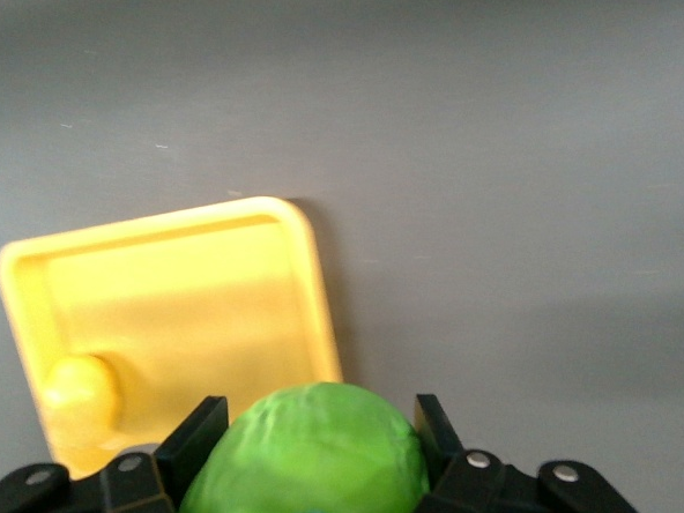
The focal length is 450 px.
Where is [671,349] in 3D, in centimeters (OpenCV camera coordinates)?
(24.9, 7.0, 33.4)

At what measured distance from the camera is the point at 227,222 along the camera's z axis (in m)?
0.395

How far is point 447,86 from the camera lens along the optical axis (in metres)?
0.337

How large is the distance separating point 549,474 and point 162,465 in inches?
3.72

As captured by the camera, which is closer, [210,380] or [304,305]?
[304,305]

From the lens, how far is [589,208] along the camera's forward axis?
33.0 cm

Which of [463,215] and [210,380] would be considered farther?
[210,380]

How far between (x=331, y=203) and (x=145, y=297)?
0.209 metres

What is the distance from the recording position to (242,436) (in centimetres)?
12.1

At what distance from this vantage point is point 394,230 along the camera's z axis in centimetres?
36.6

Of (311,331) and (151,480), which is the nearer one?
(151,480)

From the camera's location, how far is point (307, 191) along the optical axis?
14.82 inches

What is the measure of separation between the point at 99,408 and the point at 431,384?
319mm

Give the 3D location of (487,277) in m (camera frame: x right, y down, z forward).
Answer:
(0.115, 0.017, 0.356)

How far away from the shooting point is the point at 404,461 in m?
0.120

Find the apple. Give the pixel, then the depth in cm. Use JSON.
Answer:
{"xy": [310, 462], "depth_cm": 10.8}

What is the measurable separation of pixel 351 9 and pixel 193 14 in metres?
0.135

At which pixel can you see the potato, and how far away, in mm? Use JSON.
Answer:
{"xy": [81, 398], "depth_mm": 424}

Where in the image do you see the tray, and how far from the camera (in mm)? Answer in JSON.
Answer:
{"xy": [188, 295], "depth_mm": 420}

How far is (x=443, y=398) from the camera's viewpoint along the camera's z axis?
0.382m
